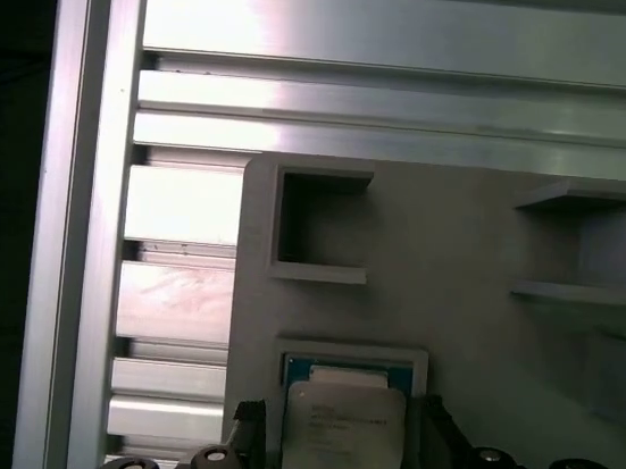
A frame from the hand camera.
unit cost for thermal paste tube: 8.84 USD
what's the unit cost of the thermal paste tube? 8.84 USD
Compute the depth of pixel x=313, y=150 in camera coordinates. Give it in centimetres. 18.8 centimetres
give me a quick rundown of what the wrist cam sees A grey plate with raised bracket-like walls sits on a shiny slotted surface. At the bottom, a chip with a silver lid is between the dark gripper fingers, in front of a square-framed pocket on the plate. The far left edge of the view is dark.
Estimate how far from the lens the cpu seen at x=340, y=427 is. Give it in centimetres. 16.1 centimetres
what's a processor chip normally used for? Running a computer's instructions
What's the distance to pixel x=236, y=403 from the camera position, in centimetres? 17.5 centimetres
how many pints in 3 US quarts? 6 pints
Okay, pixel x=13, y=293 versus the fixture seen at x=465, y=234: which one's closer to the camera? The fixture seen at x=465, y=234
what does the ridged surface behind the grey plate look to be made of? It looks like metal, probably aluminium.
